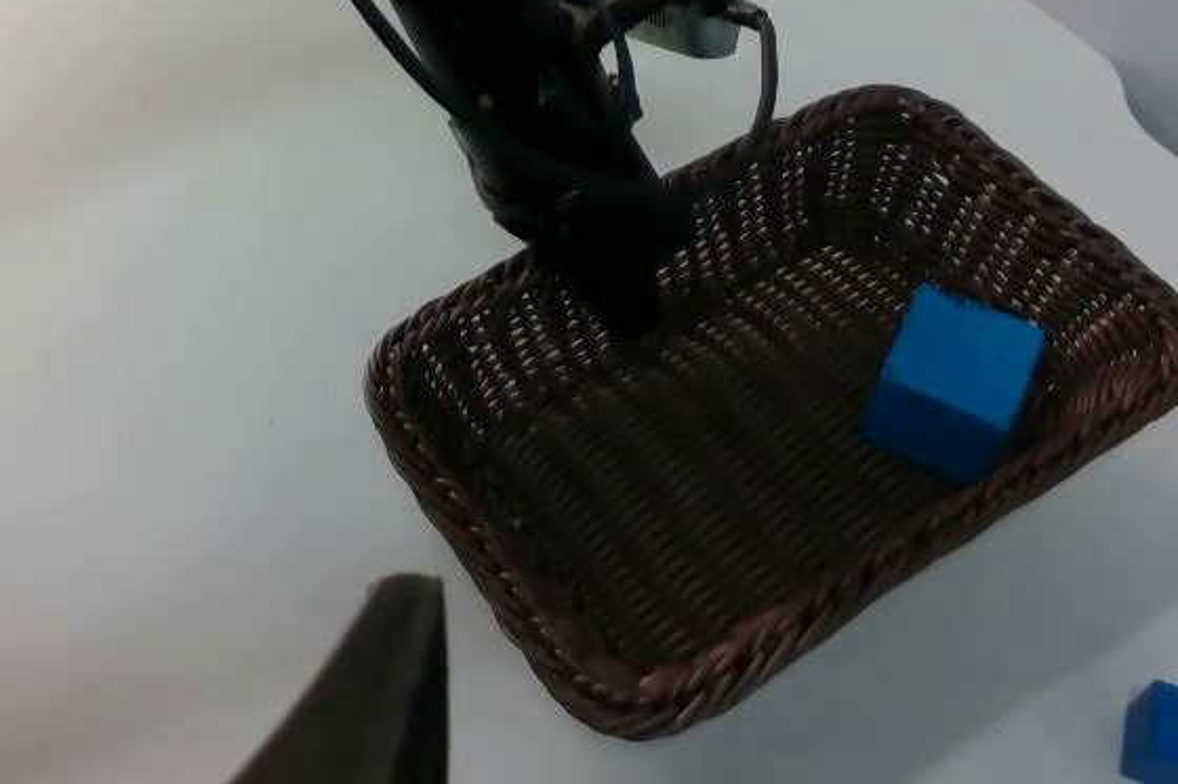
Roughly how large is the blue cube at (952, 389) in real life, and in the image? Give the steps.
True size: about 7.0 cm
Edge pixels: (921, 464), (987, 307)
Size in pixels = sqrt((987 - 921)^2 + (464 - 307)^2) = 170 px
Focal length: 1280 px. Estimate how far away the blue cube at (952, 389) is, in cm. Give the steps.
Distance from the camera = focal length * true size / size in pixels = 1280 * 7.0 / 170 = 52.7 cm
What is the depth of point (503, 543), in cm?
46.7
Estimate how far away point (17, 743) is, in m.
0.475
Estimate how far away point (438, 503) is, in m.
0.465
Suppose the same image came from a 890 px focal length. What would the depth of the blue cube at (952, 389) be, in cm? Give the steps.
Distance from the camera = focal length * true size / size in pixels = 890 * 7.0 / 170 = 36.6 cm
